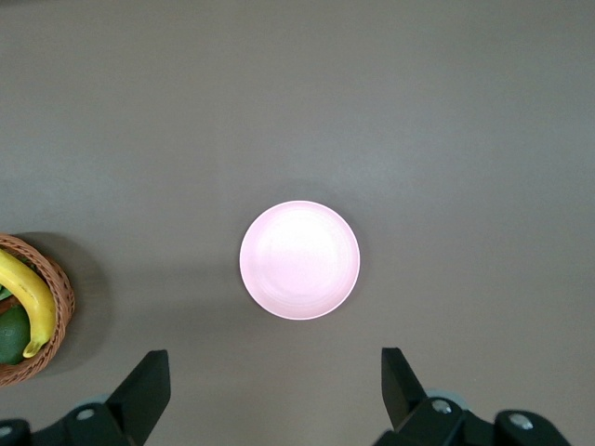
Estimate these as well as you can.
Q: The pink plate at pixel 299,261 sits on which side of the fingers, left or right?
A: Right.
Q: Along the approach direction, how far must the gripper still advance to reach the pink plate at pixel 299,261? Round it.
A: 44cm.
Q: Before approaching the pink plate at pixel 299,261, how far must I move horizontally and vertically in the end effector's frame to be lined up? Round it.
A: Right 1cm, down 5cm.
